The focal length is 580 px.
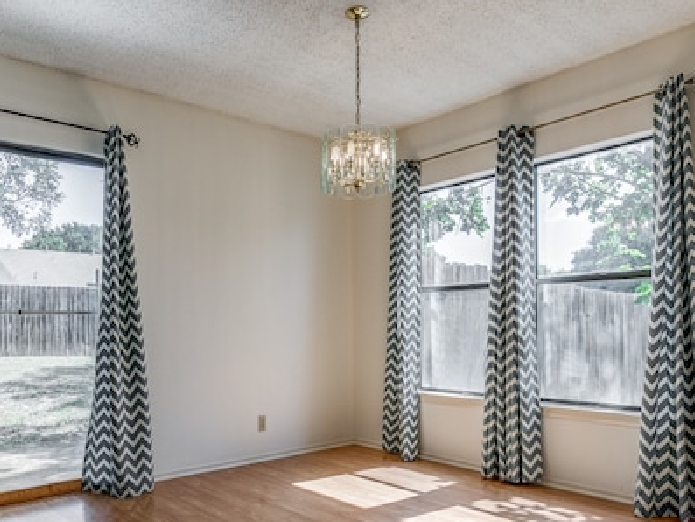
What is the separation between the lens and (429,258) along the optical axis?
5310 mm

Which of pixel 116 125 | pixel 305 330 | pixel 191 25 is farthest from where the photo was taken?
pixel 305 330

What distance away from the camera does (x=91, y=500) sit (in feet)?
11.8

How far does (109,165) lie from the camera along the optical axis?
406 cm

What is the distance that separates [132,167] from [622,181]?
3453 mm

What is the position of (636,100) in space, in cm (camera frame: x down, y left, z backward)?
(-100, -182, -415)

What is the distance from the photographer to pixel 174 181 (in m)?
4.54

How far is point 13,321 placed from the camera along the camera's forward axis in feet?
11.8

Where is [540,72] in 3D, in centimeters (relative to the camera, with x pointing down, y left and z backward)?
(-132, -134, -453)

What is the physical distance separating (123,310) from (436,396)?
271 centimetres

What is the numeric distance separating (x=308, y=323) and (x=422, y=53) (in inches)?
97.6

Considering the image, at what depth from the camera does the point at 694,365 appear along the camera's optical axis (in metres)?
3.66

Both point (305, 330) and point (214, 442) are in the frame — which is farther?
point (305, 330)

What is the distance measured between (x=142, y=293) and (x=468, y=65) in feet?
9.31

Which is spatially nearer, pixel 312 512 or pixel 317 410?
pixel 312 512

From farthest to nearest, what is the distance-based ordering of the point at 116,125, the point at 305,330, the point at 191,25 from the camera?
the point at 305,330 → the point at 116,125 → the point at 191,25

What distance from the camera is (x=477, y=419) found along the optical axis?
15.7 feet

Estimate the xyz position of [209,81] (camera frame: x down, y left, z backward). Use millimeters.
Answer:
(-1302, 1027, -4312)

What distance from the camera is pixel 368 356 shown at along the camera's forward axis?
5605mm

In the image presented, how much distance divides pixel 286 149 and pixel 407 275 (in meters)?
1.59

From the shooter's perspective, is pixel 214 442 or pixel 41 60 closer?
pixel 41 60

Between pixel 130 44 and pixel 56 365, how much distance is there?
218 centimetres

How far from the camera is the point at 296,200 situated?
17.9 ft
